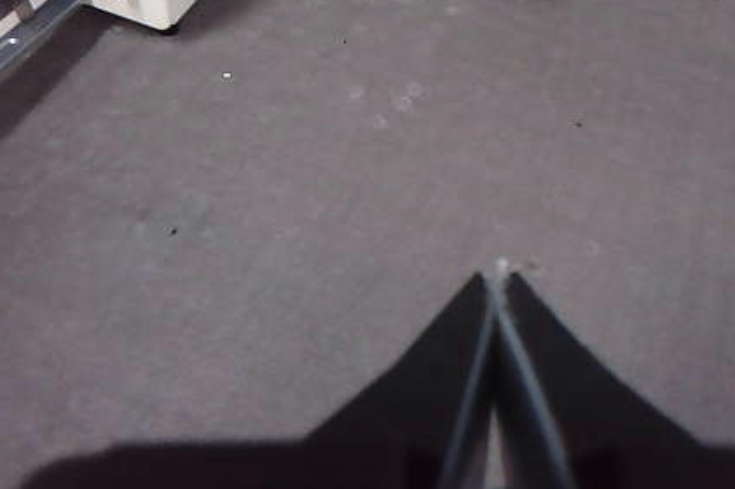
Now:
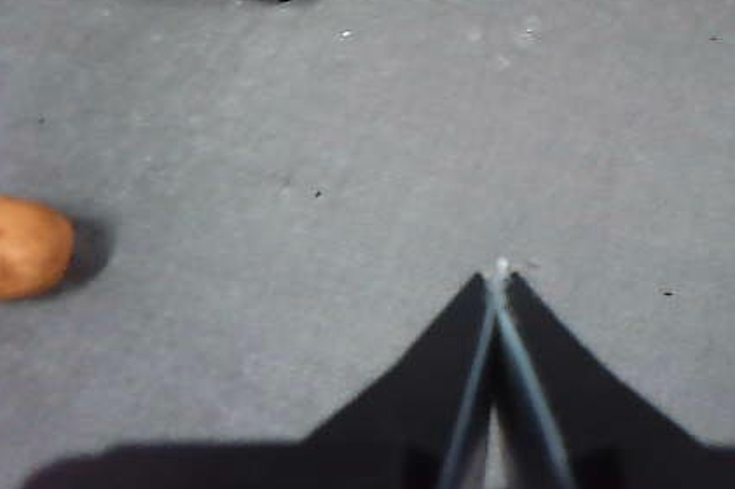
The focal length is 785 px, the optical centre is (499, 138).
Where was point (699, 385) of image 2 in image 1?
hidden
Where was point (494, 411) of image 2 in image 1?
on the gripper
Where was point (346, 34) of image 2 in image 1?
[227, 75]
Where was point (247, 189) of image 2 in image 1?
[99, 219]
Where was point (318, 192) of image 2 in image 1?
[174, 230]
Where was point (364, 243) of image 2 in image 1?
[215, 286]
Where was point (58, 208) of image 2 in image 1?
out of view
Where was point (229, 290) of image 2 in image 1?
[65, 321]
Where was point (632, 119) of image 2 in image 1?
[496, 191]
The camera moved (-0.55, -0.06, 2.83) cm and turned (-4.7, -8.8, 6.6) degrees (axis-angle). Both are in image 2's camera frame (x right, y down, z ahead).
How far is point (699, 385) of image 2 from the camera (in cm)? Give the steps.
Same point in image 1: hidden, so can't triangulate
Estimated depth ≈ 48.4 cm
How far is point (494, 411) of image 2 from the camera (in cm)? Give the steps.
Same point in image 1: it moves with the camera, so can't triangulate
Estimated depth ≈ 11.9 cm
